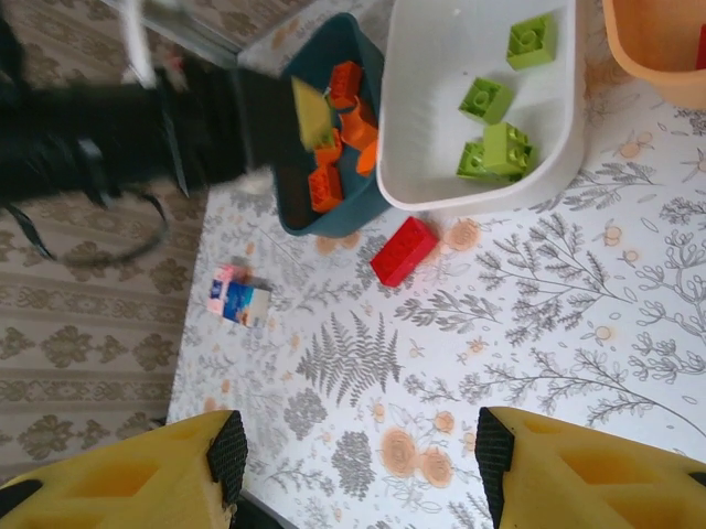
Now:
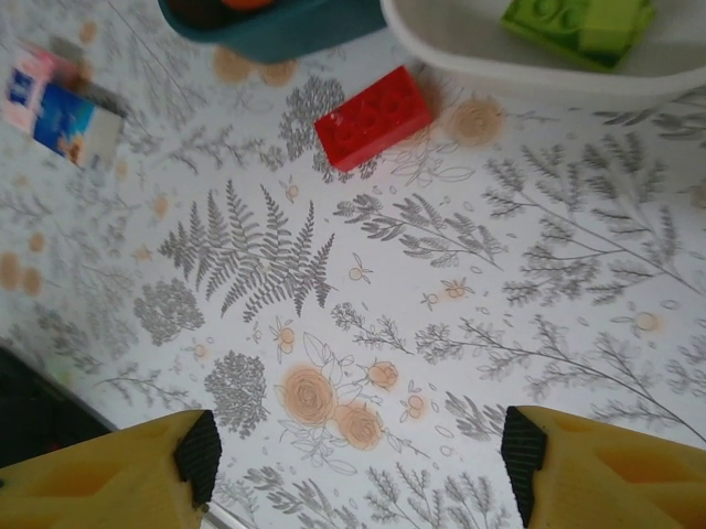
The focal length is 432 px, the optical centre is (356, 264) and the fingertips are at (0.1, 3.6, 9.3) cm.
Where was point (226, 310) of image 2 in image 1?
[339, 401]
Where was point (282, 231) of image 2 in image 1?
[367, 337]
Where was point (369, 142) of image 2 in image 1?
[400, 263]
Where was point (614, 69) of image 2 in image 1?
[520, 180]
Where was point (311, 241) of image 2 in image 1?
[384, 338]
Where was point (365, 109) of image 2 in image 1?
[395, 245]
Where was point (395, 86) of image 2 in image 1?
[409, 228]
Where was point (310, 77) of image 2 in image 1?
[368, 237]
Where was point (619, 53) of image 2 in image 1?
[521, 172]
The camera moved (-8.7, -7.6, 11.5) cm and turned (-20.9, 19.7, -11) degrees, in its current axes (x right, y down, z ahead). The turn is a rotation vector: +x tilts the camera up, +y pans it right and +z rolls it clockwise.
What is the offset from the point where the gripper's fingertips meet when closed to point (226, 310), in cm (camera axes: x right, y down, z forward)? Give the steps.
Match in image 1: (339, 401)
Lens distortion: small
Corrected for the turn = (339, 401) rotated by (20.9, -19.7, 11) degrees = (173, 222)
Shift in y = 222 - 310 = -88 px
Pixels from centre = 222 - 264 = -42 px
Depth = (focal length * move down - pixels from centre * move ahead) / shift = (432 * (-7.6) - (-42) * 11.5) / (-88) = (-3283.2 - (-483)) / (-88) = -2800.2 / (-88) = 31.8 cm
Right of the camera = (x - centre x) * depth / focal length = (226 - 356) * 31.8 / 432 = -9.6 cm
Down from the camera = (y - centre y) * depth / focal length = (310 - 264) * 31.8 / 432 = 3.4 cm
Offset = (right, down, depth) - fingertips = (-9.6, 3.4, 31.8) - (0.1, 3.6, 9.3) = (-9.7, -0.2, 22.5) cm
Between the fingers? no
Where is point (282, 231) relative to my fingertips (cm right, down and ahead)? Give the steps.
Match in image 1: (367, 337)
Lens distortion: small
Corrected for the turn = (367, 337) rotated by (20.9, -19.7, 11) degrees = (213, 162)
Shift in x = 213 - 282 = -69 px
Pixels from centre = 213 - 356 = -143 px
Depth = (focal length * move right - pixels from centre * move ahead) / shift = (432 * (-8.7) - (-143) * 11.5) / (-69) = (-3758.4 - (-1644.5)) / (-69) = -2113.9 / (-69) = 30.6 cm
Right of the camera = (x - centre x) * depth / focal length = (282 - 356) * 30.6 / 432 = -5.2 cm
Down from the camera = (y - centre y) * depth / focal length = (231 - 264) * 30.6 / 432 = -2.3 cm
Offset = (right, down, depth) - fingertips = (-5.2, -2.3, 30.6) - (0.1, 3.6, 9.3) = (-5.3, -5.9, 21.3) cm
Between the fingers? no
